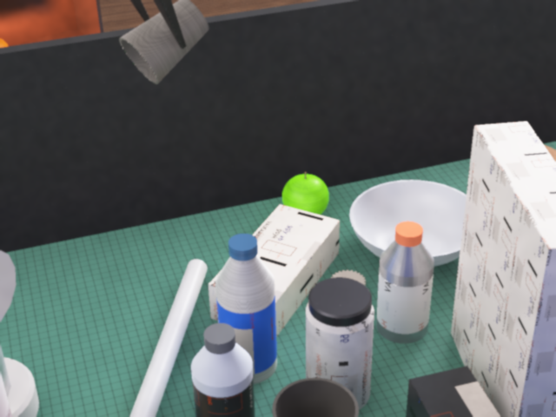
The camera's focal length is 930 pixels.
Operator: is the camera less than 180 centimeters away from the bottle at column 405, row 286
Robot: Yep
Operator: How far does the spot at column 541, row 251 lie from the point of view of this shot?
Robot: That's 77.2 centimeters.
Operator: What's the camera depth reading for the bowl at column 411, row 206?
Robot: Looks like 126.3 centimeters.
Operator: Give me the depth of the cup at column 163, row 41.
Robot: That's 110.6 centimeters.
